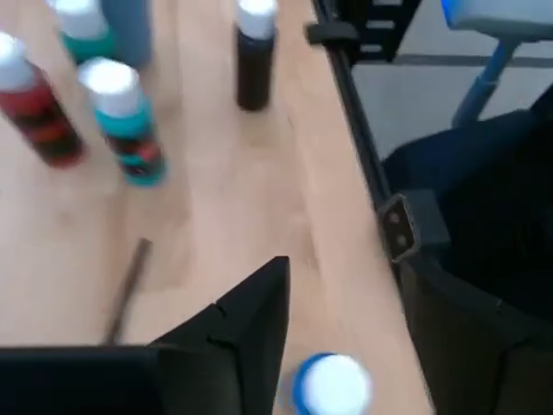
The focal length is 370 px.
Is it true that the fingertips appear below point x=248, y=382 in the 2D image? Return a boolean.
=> false
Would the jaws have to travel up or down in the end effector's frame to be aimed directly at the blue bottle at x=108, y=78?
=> up
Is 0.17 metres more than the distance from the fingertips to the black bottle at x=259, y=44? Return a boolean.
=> false
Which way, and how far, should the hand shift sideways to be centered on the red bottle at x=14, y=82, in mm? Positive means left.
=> 187
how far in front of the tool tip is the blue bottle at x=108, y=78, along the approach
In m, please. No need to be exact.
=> 0.13
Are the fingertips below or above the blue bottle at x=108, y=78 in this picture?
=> below
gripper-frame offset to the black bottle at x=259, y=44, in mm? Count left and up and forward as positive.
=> [51, 78, 209]
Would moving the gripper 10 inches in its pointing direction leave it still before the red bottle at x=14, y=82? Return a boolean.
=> false
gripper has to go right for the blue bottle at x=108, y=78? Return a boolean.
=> false
